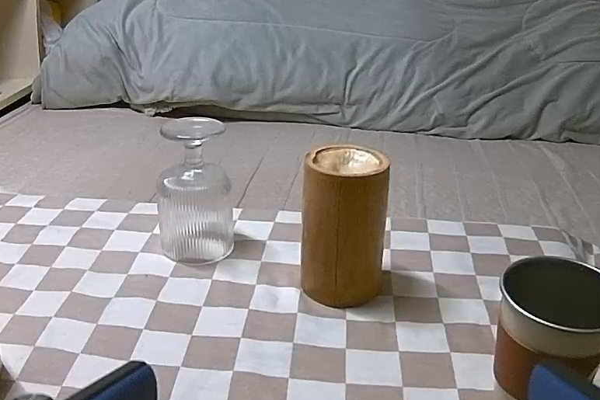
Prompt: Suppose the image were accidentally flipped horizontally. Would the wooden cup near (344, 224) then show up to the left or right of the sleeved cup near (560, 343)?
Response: Right

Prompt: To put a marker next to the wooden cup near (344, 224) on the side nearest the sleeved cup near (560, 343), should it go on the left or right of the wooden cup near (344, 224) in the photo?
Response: Right

